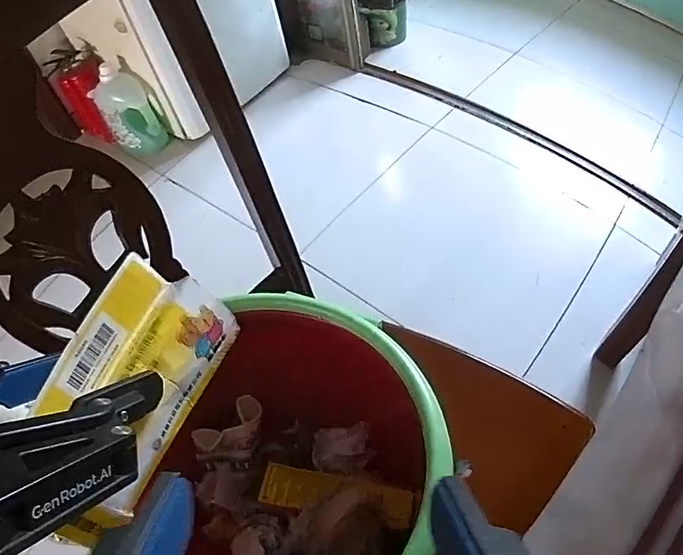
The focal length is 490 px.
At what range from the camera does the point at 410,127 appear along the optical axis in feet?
4.61

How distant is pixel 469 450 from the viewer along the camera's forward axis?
50.0cm

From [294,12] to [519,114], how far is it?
86.2 centimetres

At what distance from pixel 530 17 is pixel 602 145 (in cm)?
85.9

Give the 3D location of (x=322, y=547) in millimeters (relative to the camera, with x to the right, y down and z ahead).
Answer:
(-14, 227, 365)

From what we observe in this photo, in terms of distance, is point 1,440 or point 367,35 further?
point 367,35

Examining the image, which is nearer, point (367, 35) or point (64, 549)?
point (64, 549)

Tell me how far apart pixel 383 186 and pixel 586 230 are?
54.7 cm

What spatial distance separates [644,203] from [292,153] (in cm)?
102.6

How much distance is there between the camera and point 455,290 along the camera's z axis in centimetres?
108.5

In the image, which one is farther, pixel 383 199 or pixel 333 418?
pixel 383 199

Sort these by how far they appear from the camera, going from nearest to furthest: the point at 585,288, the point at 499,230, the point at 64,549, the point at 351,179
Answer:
the point at 64,549, the point at 585,288, the point at 499,230, the point at 351,179

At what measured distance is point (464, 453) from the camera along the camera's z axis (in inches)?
19.66

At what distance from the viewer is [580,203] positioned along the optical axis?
3.889ft

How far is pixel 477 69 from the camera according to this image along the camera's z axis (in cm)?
155.5

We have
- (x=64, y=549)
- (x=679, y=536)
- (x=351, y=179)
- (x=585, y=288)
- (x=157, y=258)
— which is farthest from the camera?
(x=351, y=179)

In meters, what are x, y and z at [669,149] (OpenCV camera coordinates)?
(1.060, -0.454, 1.280)

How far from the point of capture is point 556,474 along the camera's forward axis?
46.3 cm

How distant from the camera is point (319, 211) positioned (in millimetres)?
1260

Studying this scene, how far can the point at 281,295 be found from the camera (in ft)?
1.10

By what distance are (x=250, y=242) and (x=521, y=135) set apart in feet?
2.79

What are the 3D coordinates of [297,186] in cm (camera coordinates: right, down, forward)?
(-11.8, -25.3, 131.9)

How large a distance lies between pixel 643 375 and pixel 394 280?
904 millimetres
